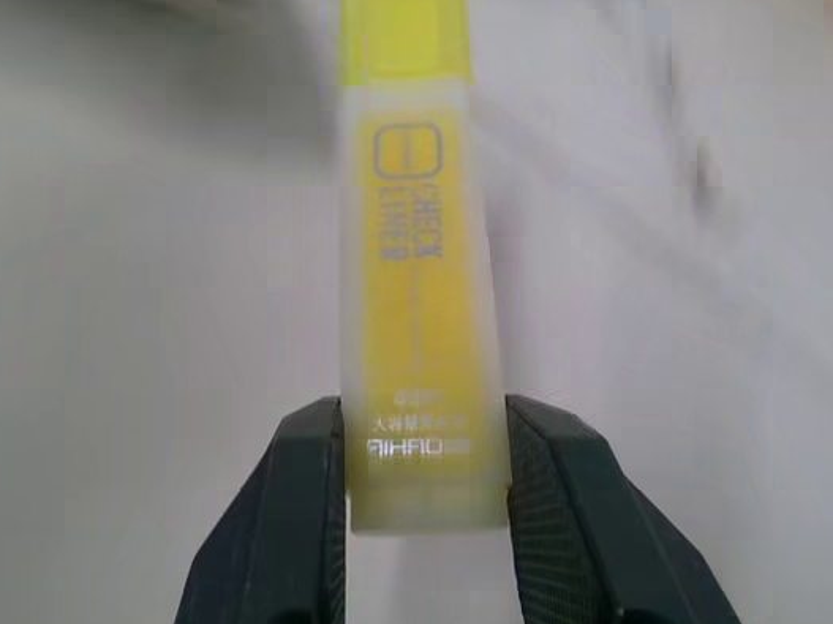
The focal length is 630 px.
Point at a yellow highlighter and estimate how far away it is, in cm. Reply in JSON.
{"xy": [425, 441], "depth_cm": 8.8}
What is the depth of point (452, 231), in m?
0.098
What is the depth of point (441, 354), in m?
0.091
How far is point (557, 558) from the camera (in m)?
0.069
